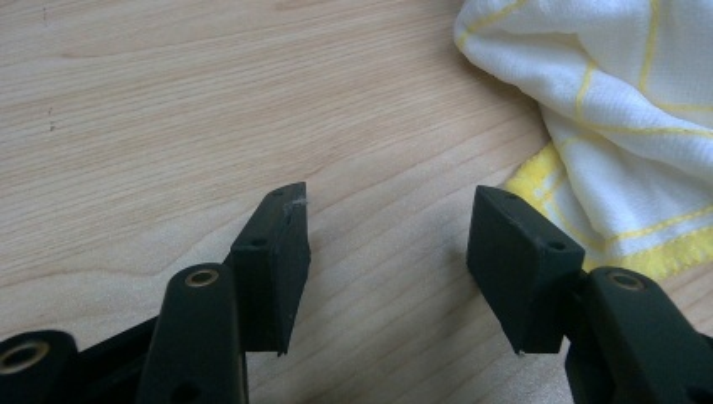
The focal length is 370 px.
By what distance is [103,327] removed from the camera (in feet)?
0.319

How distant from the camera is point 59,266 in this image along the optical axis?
0.105 meters

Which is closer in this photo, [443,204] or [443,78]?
[443,204]

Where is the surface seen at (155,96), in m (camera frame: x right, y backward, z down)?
(-0.077, -0.139, -0.040)

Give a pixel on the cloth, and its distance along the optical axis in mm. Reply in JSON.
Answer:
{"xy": [614, 118], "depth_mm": 102}

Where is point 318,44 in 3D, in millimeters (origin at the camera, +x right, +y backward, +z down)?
(-16, -155, -67)

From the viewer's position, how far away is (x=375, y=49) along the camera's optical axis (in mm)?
154

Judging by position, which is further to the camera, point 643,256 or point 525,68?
point 525,68

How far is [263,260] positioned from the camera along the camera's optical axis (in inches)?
2.64

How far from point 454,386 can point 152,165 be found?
11.5 cm

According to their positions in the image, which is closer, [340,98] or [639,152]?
[639,152]

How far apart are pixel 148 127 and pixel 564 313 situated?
139 mm

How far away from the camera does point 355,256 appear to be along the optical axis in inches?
4.25

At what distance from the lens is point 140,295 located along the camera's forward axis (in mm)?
102

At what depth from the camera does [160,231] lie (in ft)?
0.365

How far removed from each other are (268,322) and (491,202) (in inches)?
2.13

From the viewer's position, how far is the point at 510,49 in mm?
125

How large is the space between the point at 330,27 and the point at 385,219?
0.096 meters
